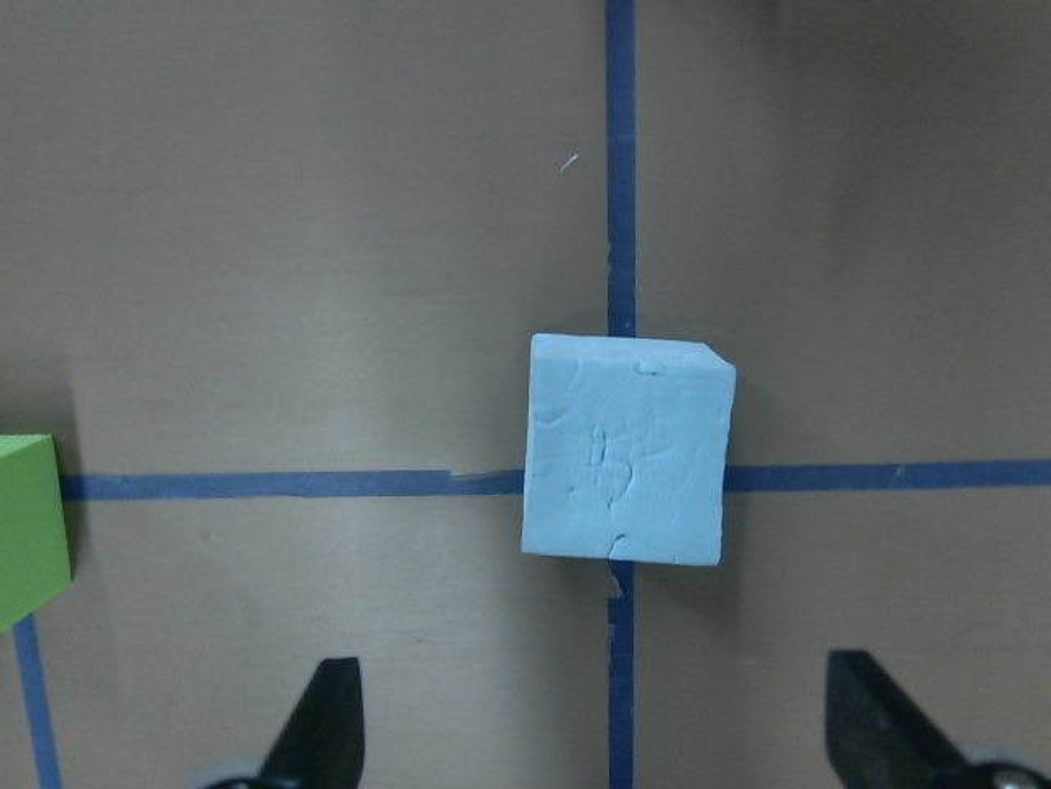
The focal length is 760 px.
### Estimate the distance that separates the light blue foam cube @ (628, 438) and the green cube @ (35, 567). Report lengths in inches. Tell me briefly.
About 8.8 inches, straight-line.

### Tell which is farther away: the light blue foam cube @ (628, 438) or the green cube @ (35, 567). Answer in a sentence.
I'd go with the green cube.

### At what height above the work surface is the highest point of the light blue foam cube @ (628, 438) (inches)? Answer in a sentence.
Its top is 2.4 inches up.

